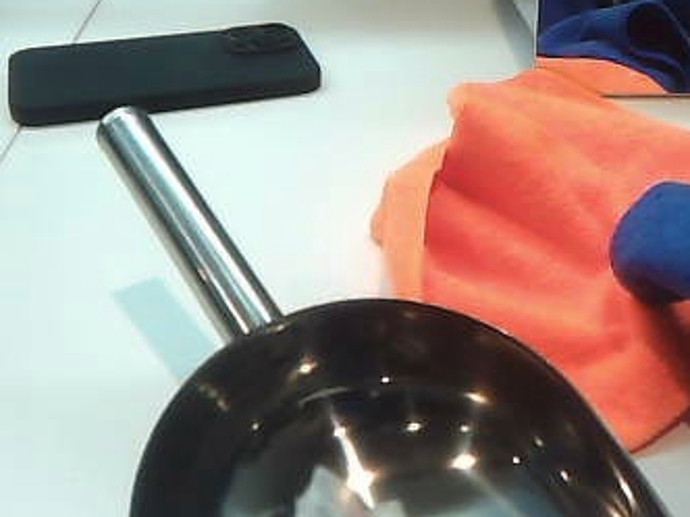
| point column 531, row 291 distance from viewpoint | 35 centimeters. |
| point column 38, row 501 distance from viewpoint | 29 centimeters. |
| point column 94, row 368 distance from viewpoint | 33 centimeters. |
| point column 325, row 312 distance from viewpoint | 26 centimeters. |
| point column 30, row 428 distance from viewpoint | 31 centimeters. |
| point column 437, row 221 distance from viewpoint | 37 centimeters. |
